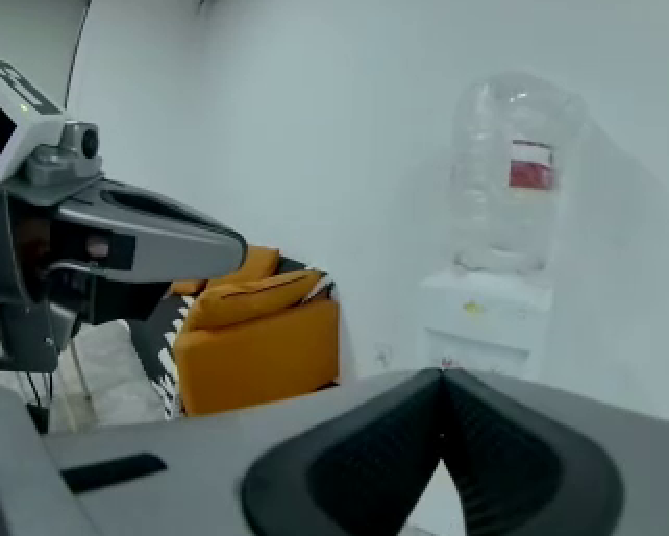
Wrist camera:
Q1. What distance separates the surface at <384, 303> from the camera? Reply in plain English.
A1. From the lens, the surface at <384, 303> is about 4.1 ft away.

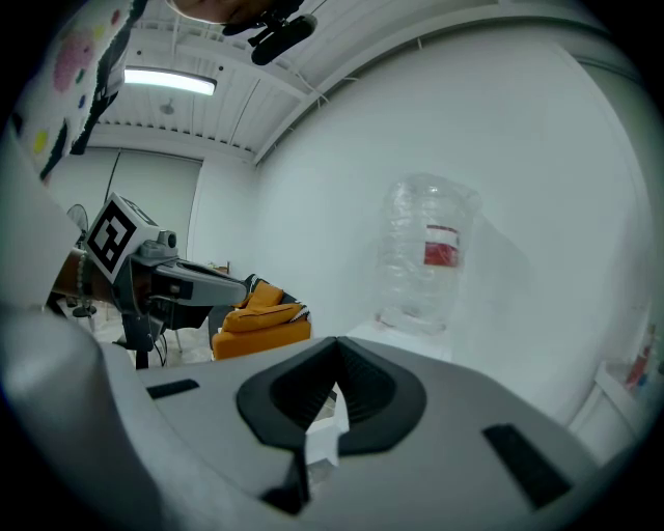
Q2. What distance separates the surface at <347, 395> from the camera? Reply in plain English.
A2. From the lens, the surface at <347, 395> is about 0.3 ft away.

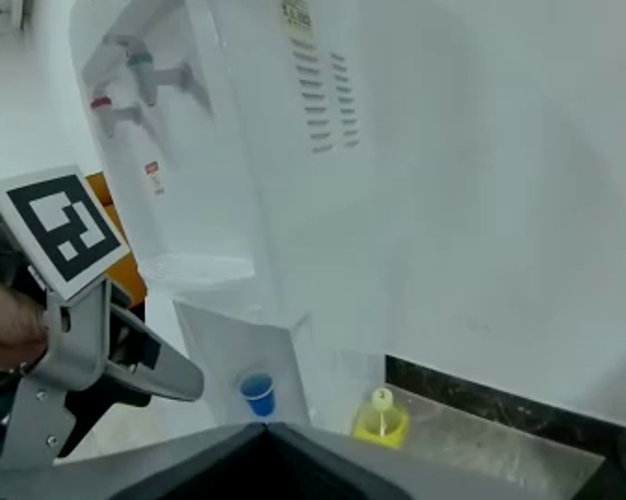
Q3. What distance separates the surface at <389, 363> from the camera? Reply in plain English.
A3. From the lens, the surface at <389, 363> is about 2.0 ft away.

